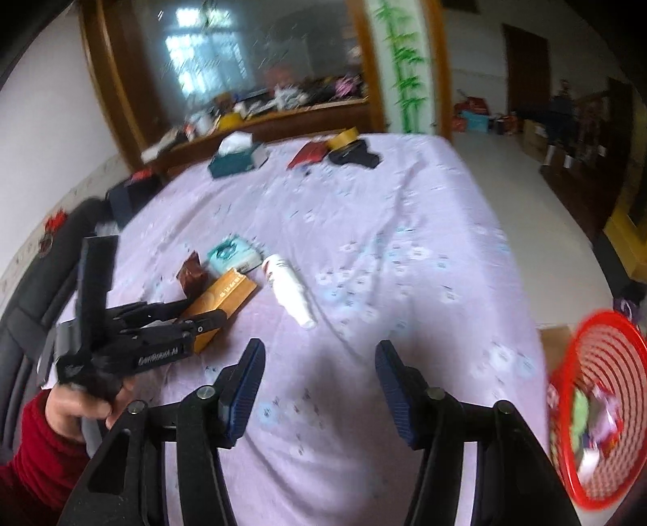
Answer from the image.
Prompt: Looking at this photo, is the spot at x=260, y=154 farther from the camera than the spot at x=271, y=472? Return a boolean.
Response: True

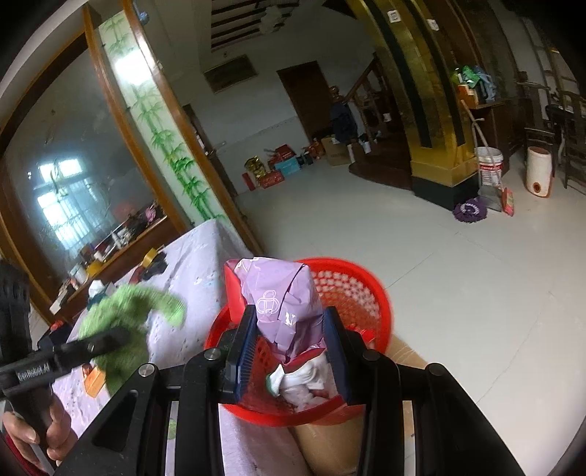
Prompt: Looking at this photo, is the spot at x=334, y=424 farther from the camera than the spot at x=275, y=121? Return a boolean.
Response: False

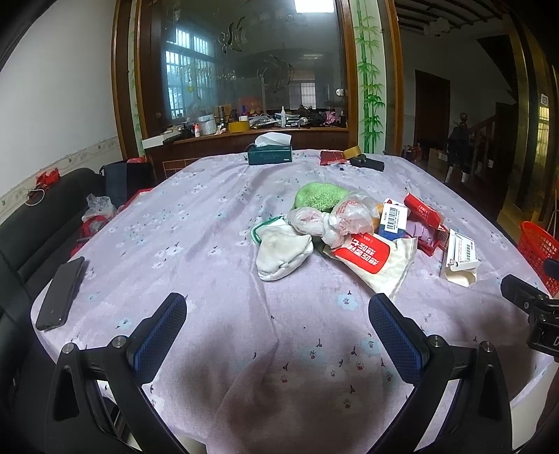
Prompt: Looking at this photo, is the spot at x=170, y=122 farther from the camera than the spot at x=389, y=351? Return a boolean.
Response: True

